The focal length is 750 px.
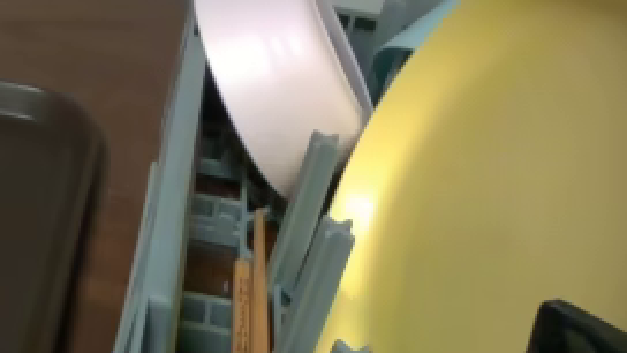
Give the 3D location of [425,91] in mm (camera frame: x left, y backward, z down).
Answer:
(-43, -314, -35)

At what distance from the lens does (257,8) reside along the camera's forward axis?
319 millimetres

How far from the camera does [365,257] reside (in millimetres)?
312

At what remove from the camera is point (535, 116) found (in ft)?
0.88

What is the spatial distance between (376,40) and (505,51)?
0.700 feet

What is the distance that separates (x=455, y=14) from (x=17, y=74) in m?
0.27

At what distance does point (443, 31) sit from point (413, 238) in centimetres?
8.0

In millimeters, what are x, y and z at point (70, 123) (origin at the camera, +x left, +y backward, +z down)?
(135, -403, -29)

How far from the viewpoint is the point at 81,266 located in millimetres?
331

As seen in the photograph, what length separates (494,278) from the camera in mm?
262

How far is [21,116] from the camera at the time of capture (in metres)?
0.40

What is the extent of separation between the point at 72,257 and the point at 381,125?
14.6 cm

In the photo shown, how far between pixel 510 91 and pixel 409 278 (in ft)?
0.25

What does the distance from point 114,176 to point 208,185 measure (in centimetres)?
5.1

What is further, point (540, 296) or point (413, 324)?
point (413, 324)

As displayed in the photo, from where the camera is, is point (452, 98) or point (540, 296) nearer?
point (540, 296)

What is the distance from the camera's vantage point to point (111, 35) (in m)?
0.51

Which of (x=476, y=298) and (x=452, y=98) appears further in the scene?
(x=452, y=98)

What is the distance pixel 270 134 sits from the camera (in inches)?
12.52

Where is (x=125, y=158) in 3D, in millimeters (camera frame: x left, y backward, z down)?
(102, -401, -10)

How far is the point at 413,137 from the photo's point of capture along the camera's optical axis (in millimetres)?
317
